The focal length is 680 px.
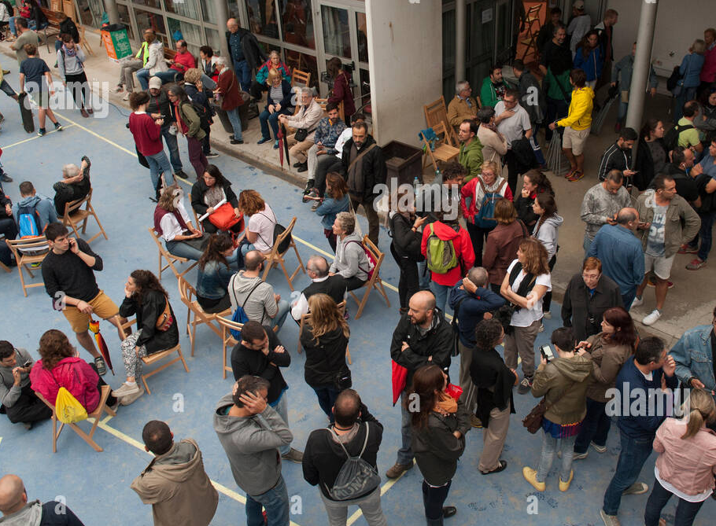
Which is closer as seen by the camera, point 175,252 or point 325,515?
point 325,515

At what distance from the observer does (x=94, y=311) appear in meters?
7.50

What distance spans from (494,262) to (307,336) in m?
2.12

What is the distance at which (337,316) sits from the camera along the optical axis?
5.77 meters

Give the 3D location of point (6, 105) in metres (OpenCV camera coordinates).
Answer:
(-7.36, -3.33, 14.79)

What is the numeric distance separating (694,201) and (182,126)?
23.9 feet

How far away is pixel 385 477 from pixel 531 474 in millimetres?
1296

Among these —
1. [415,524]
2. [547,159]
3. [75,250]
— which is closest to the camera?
[415,524]

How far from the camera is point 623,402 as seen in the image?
4868 millimetres

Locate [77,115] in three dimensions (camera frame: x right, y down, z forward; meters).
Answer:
(-5.66, -3.00, 14.15)

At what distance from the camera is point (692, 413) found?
4289 mm

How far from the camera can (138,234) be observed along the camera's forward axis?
33.2 ft

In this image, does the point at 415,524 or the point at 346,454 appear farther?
the point at 415,524

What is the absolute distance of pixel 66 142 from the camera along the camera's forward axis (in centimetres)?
1307

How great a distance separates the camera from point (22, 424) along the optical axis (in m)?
7.13

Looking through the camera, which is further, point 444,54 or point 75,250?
point 444,54

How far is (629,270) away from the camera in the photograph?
21.0ft

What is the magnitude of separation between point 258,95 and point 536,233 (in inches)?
307

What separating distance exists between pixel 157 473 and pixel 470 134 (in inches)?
218

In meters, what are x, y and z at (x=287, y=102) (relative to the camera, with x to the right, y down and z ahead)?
(-1.21, -2.78, 11.76)

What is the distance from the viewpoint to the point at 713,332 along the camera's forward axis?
5130mm

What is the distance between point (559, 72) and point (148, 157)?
22.1 feet

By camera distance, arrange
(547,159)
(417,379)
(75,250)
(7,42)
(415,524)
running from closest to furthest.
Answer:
(417,379), (415,524), (75,250), (547,159), (7,42)
